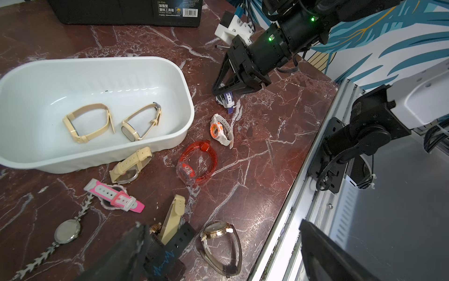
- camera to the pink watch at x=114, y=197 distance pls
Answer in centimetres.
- about 20.8 centimetres
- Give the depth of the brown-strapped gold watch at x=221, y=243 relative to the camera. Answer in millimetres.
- about 250 millimetres
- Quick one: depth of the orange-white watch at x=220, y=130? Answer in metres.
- about 0.303 metres
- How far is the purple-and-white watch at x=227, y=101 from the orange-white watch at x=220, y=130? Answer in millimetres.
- about 80 millimetres
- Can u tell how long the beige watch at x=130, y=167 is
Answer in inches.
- about 3.0 inches
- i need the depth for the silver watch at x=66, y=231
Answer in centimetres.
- about 20.7 centimetres
